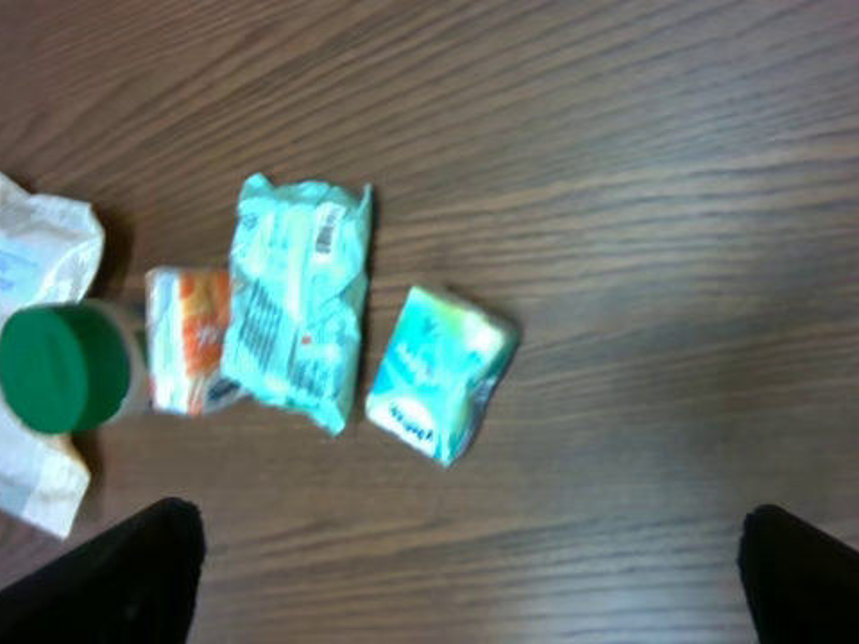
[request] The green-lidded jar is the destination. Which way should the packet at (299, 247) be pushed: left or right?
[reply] left
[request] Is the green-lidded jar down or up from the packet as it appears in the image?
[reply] down
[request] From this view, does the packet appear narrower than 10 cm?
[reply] yes
